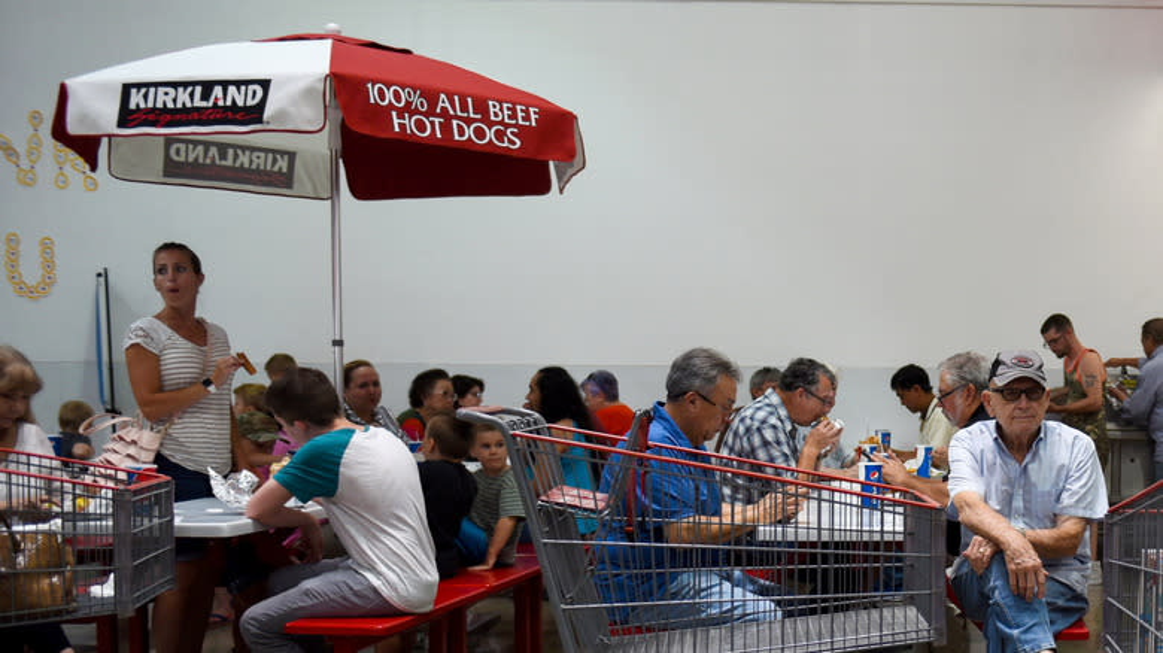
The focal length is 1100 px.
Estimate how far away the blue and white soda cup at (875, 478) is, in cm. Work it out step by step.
Edges: (870, 461), (872, 509)
Real span ≈ 18.3 cm
Span in pixels = √((872 − 870)² + (509 − 461)²) = 48 px
Depth = focal length × real span / span in pixels = 1100 × 18.3 / 48 = 419.4 cm
